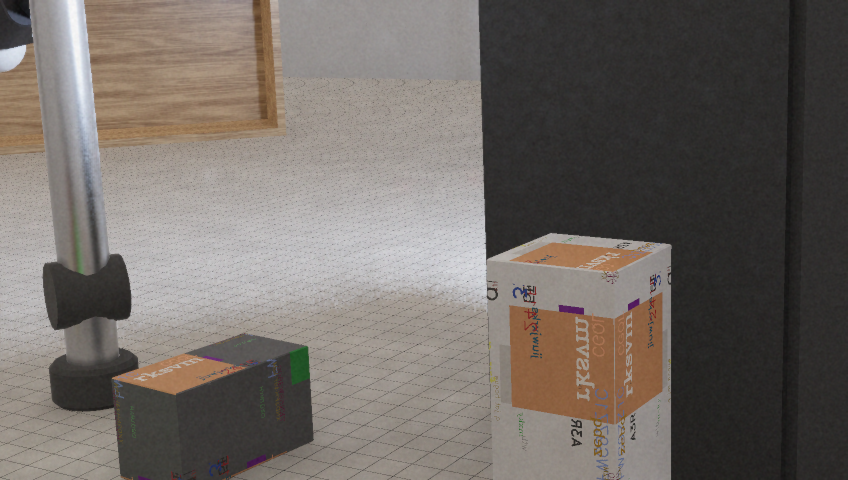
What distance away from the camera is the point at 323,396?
43.35 inches

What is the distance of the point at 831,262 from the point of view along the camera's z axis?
0.737 m

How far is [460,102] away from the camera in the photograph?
10.529 ft

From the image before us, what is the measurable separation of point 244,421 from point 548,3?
36.0 cm

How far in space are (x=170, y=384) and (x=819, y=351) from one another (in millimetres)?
428

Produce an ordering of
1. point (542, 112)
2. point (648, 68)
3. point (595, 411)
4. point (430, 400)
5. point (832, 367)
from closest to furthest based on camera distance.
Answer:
point (595, 411) < point (832, 367) < point (648, 68) < point (542, 112) < point (430, 400)

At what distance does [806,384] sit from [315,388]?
1.604ft

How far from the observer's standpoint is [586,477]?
2.258 feet

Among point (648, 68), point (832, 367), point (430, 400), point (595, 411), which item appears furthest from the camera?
point (430, 400)

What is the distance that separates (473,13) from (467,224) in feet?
6.658

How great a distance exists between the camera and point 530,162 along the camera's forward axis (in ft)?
3.113

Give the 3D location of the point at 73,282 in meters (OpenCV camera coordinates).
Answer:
(-0.282, 0.034, 1.070)

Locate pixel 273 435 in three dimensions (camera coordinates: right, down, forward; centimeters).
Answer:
(-10.9, 14.2, 96.5)

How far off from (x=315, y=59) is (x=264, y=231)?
230.7 centimetres

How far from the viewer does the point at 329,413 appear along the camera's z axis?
3.476 feet

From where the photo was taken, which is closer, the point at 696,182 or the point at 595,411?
the point at 595,411

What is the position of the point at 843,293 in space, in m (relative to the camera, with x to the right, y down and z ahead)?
(0.235, 0.030, 0.745)

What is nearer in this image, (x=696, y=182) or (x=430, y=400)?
(x=696, y=182)

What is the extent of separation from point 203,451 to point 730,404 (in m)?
0.358

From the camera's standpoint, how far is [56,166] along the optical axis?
1.062 m

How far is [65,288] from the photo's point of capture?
1.065 meters

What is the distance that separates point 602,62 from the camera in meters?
0.856
